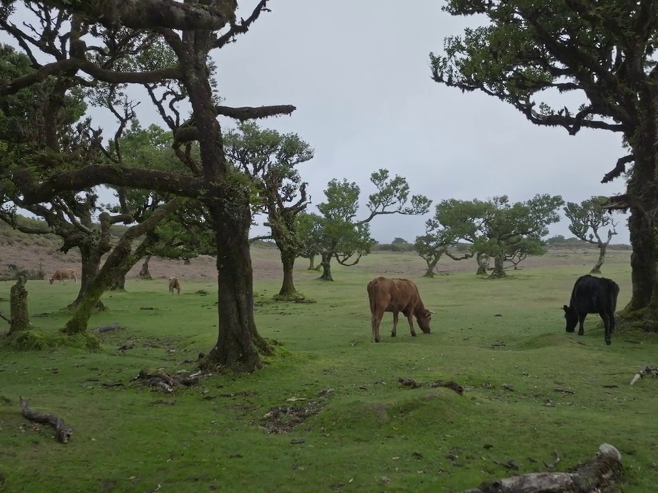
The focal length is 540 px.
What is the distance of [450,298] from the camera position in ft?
94.0

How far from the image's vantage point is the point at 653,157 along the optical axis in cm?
1467

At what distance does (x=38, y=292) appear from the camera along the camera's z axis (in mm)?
30331

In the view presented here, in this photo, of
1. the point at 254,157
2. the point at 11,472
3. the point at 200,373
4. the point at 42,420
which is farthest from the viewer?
the point at 254,157

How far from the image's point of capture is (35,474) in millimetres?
5021

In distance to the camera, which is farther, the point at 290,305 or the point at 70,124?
the point at 290,305

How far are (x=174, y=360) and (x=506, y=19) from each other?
1287cm

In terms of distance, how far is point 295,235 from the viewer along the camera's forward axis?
25547 mm

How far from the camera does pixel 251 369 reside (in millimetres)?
9505

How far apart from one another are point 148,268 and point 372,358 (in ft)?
145

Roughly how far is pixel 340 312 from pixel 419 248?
117ft

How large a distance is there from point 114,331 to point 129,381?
25.7ft

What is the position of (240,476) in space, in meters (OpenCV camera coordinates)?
(-0.87, 2.27, 5.31)

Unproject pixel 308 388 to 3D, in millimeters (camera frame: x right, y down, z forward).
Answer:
(-319, 2272, 8581)

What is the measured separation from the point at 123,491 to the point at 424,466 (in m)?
2.87

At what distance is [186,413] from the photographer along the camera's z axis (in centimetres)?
737

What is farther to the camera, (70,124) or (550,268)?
(550,268)

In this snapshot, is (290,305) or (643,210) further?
(290,305)

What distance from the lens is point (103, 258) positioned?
45037 mm

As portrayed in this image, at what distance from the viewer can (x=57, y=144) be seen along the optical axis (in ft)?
43.8

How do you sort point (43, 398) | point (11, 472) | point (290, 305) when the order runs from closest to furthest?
point (11, 472)
point (43, 398)
point (290, 305)

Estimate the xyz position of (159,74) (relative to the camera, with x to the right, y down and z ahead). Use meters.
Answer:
(-3.02, -3.06, 9.63)

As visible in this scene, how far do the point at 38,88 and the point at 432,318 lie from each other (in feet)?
46.3
